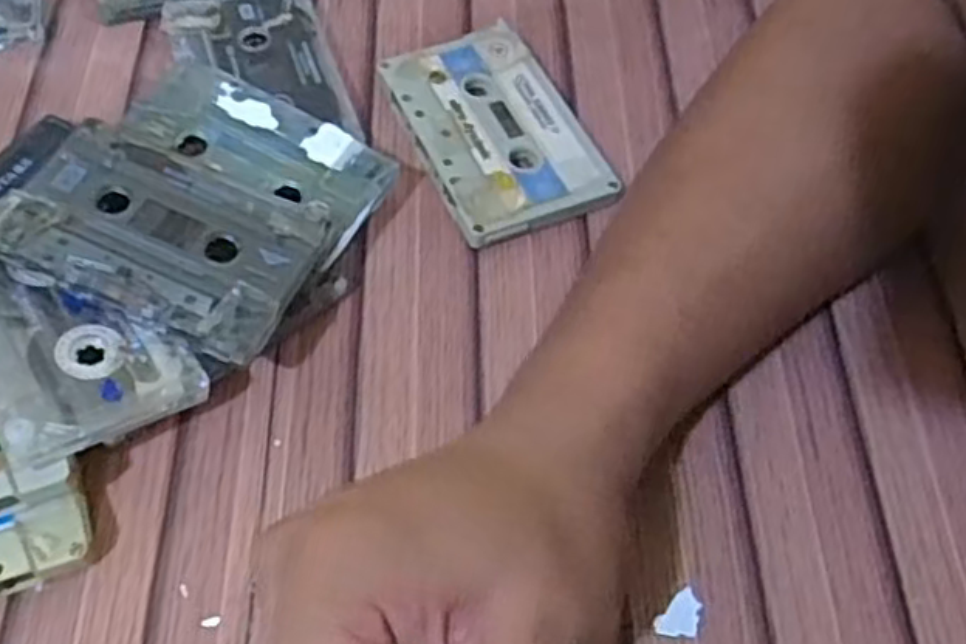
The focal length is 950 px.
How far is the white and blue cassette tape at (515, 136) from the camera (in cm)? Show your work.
Endpoints: (452, 40), (551, 226)
Actual size ≈ 8.5 cm
Size in the image = √((551 − 452)² + (226 − 40)²) = 211 px
Distance = focal length × actual size ÷ size in the image = 950 × 8.5 ÷ 211 = 38.3 cm
